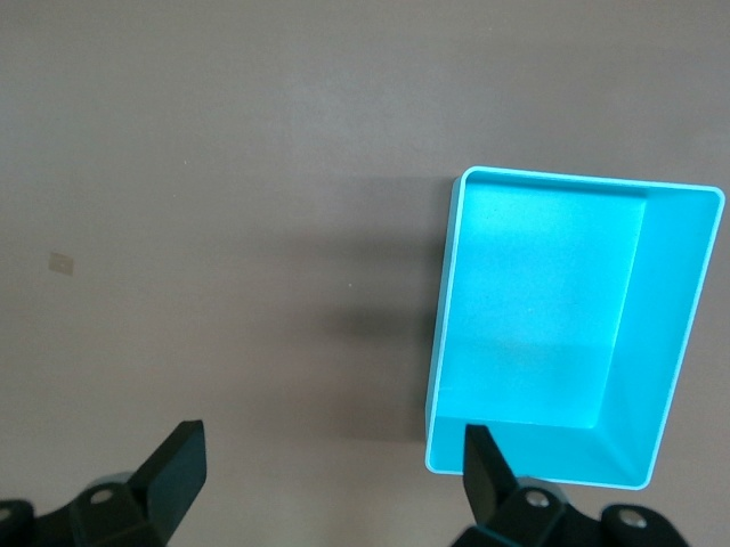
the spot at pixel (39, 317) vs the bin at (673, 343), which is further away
I think the spot at pixel (39, 317).
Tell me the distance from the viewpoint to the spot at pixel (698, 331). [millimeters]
Close to 527 millimeters.
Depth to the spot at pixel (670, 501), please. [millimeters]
About 580 millimeters from the camera.
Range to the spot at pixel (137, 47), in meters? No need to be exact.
Depth: 0.48 meters.
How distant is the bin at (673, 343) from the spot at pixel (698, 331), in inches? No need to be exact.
5 inches
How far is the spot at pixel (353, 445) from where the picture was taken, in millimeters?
The spot at pixel (353, 445) sits about 577 millimeters away.
